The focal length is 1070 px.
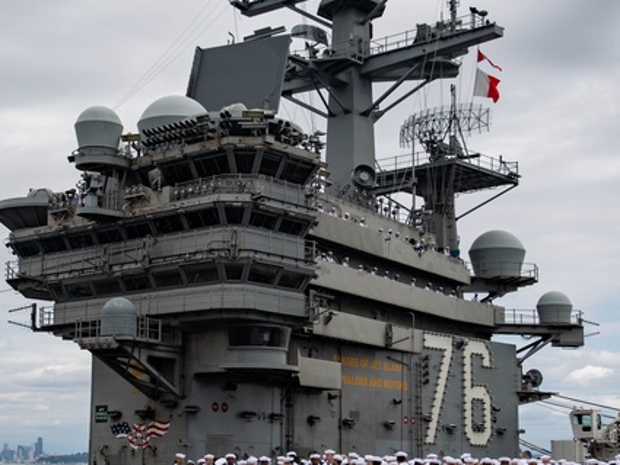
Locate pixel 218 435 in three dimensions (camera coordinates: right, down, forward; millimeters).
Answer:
(-3400, 7480, 39422)

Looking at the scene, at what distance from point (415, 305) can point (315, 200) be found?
8532 millimetres

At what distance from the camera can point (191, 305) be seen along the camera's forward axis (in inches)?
1477

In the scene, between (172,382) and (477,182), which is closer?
(172,382)

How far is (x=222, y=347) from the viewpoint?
127 feet

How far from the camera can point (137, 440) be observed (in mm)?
40210

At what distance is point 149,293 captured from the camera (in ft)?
128

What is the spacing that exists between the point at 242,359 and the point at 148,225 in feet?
20.4

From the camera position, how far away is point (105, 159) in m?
39.4

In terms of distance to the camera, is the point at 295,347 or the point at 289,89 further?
the point at 289,89

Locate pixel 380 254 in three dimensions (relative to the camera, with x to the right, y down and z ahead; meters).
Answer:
(3.04, 0.96, 47.16)

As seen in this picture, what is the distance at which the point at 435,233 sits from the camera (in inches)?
2185

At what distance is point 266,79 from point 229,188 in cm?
875

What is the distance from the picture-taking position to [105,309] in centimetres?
3656

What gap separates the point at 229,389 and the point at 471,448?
52.5 feet

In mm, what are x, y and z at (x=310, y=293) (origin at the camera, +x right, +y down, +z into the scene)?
(-15, 2292, 40189)

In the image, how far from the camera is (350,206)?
153ft

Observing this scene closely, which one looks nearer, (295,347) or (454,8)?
(295,347)

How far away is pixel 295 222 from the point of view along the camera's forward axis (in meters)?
39.6

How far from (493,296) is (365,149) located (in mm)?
11159

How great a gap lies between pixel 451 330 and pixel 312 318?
16.1 meters
